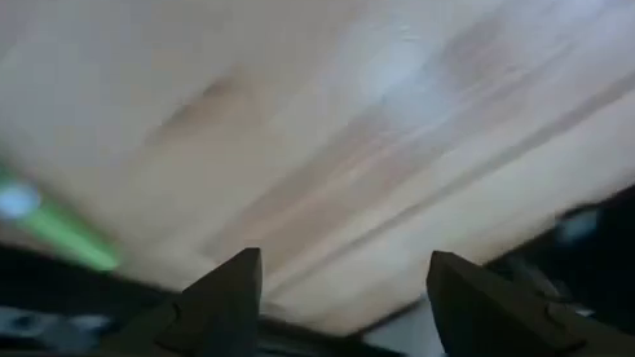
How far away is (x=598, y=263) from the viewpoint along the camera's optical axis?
1.078 feet

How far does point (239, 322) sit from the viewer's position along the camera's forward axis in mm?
82

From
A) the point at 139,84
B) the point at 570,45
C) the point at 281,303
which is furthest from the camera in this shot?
the point at 281,303

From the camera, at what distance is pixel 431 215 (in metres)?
0.25

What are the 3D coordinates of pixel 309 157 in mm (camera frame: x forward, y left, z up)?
(173, 3, 9)

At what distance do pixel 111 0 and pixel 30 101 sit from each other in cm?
4.0

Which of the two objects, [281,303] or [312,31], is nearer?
[312,31]

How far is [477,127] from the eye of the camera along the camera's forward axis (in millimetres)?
194

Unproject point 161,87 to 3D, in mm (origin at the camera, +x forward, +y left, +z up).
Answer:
(128, 48, 28)

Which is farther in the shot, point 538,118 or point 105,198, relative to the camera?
point 538,118

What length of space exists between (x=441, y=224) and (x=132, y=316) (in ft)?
0.59

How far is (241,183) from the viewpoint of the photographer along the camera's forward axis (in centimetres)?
17.3

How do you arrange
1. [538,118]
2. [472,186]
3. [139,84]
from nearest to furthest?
1. [139,84]
2. [538,118]
3. [472,186]

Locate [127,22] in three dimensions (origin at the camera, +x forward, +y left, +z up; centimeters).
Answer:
(11.0, 5.0, 4.1)

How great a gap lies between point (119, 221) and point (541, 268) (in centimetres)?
31.5

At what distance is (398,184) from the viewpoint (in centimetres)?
21.0

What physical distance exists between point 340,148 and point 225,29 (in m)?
0.07

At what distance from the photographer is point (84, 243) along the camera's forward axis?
0.523ft

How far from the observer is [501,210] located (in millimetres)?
272

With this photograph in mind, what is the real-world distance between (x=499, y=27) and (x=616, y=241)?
0.27 metres

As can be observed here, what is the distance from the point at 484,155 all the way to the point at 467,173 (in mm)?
14

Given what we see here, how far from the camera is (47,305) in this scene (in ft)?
0.51
